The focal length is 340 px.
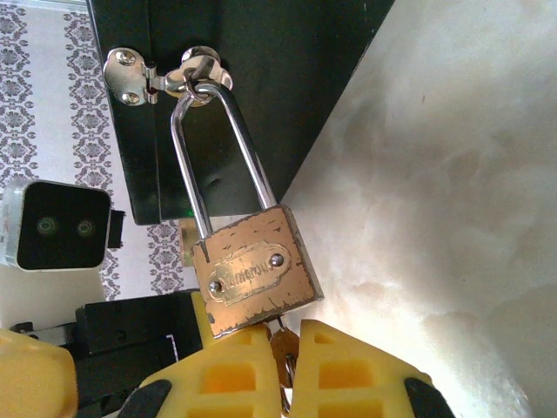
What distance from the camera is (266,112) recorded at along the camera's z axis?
0.461 feet

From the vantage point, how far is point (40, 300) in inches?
6.53

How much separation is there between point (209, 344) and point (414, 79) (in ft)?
0.53

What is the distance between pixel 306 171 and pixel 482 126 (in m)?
0.10

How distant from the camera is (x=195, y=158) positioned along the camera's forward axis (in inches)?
6.30

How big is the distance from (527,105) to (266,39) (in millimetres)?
74

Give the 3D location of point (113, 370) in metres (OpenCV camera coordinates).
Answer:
(-0.081, 0.077, 0.166)

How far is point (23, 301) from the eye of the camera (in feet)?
0.53

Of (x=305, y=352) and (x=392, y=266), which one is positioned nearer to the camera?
(x=305, y=352)

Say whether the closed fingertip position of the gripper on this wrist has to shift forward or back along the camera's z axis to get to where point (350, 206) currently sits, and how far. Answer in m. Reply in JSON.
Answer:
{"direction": "forward", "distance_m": 0.043}

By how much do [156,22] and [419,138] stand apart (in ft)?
0.26

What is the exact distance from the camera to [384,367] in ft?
0.22

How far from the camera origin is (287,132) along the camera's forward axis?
0.507ft

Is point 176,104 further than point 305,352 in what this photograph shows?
Yes

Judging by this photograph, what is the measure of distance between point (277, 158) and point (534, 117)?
0.12 metres

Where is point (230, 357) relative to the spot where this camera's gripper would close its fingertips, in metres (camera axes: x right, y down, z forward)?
(-0.011, -0.005, -0.021)

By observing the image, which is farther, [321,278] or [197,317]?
[197,317]

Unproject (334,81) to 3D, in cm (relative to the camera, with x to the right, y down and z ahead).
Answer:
(2.1, -5.0, 13.1)

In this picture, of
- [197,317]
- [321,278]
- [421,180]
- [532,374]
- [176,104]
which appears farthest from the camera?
[197,317]

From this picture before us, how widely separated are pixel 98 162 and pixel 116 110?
0.69 m

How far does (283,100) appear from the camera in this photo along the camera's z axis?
136 mm

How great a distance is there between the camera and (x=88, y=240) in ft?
0.56

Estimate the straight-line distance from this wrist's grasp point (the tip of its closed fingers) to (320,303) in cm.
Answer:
7.8

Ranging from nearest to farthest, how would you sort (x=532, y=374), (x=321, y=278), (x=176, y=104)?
(x=532, y=374)
(x=176, y=104)
(x=321, y=278)

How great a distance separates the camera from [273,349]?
7.8 cm

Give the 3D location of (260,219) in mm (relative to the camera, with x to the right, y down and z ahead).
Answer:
(-4, 2, 85)

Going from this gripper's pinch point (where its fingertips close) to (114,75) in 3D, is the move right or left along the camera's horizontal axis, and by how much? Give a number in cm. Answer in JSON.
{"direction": "left", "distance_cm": 5.0}
